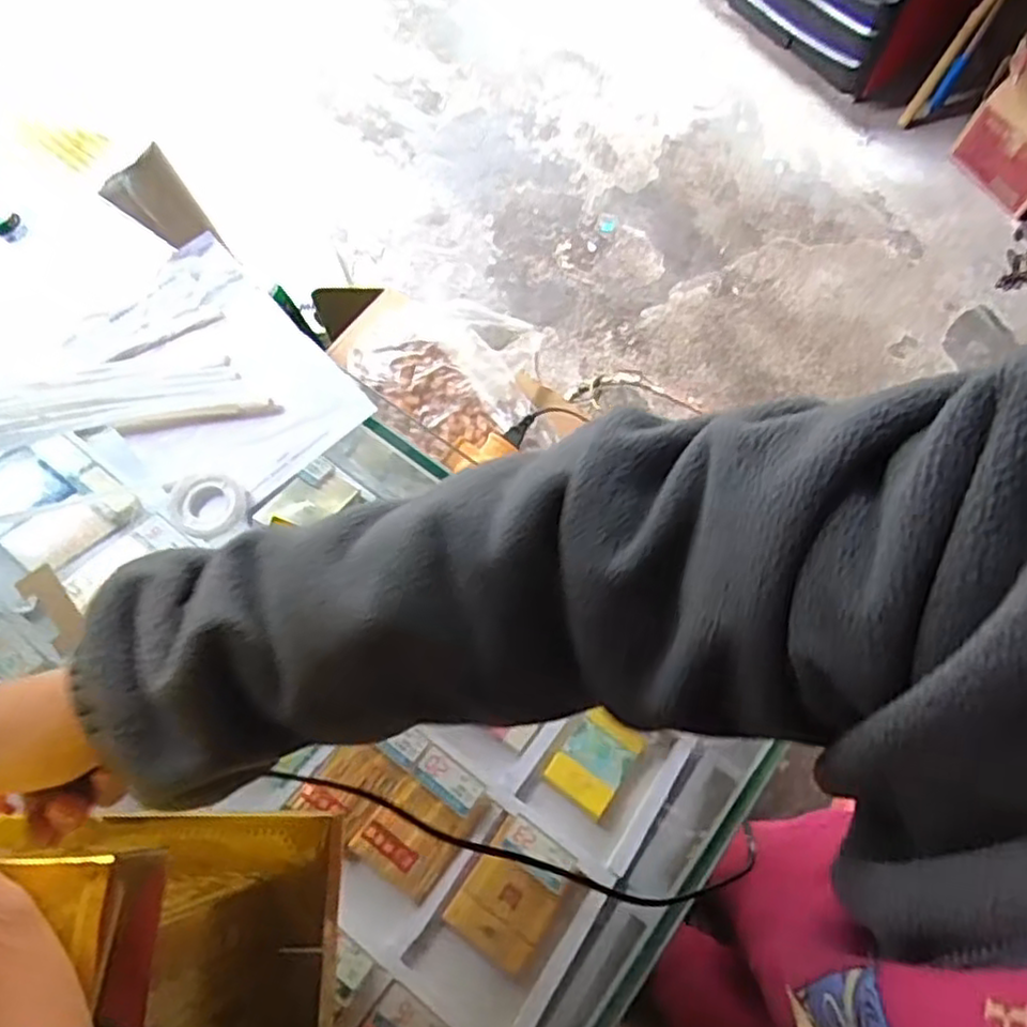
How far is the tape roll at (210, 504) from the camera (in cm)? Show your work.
Endpoints: (169, 508), (249, 508)
Real size ≈ 5.3 cm
Size in the image = 249 - 169 = 80 px
Focal length ≈ 740 px
Depth = focal length × real size / size in the image = 740 × 5.3 / 80 = 49.0 cm
